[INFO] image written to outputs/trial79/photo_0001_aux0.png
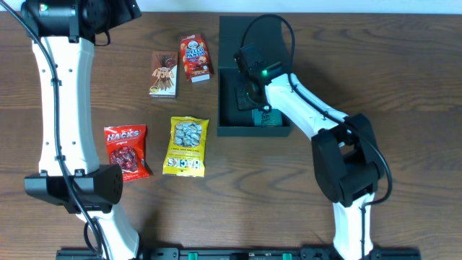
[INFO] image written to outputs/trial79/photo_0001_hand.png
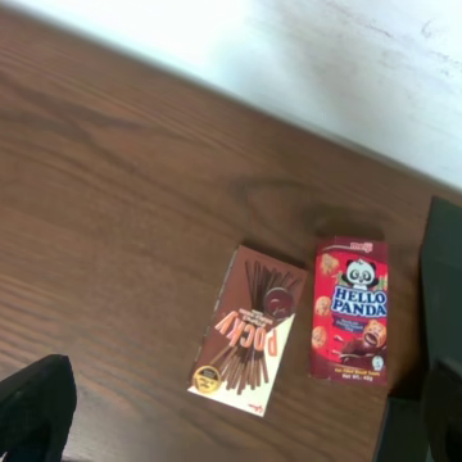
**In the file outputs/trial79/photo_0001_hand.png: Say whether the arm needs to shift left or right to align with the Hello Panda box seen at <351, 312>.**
right

